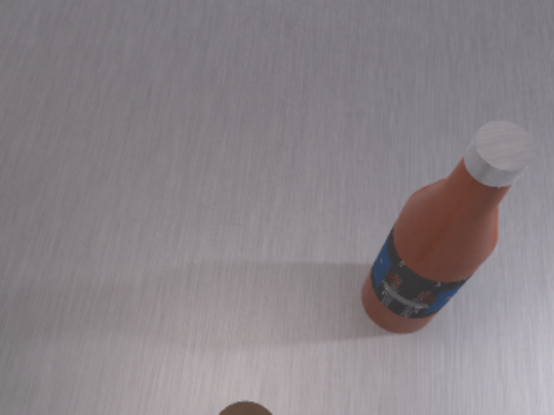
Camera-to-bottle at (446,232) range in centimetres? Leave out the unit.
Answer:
40.5
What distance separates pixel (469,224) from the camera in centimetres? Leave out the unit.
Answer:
39.6
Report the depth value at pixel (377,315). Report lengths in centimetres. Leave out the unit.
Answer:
53.3
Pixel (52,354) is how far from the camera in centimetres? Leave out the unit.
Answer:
51.4
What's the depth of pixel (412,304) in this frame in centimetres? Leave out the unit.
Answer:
48.4
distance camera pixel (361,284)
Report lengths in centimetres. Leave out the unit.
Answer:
56.2
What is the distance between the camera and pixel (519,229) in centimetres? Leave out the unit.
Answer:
59.6
